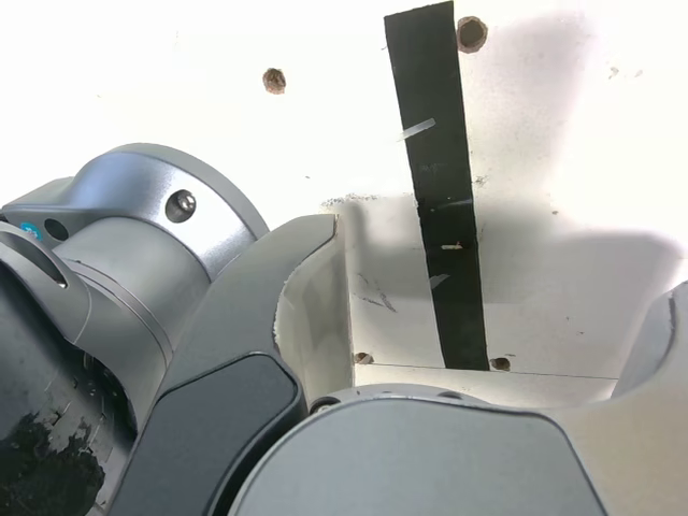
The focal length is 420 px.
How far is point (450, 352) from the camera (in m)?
0.194
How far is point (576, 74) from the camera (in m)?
0.118
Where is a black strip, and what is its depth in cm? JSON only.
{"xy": [421, 37], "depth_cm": 12.4}
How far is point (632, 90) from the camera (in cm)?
11.6
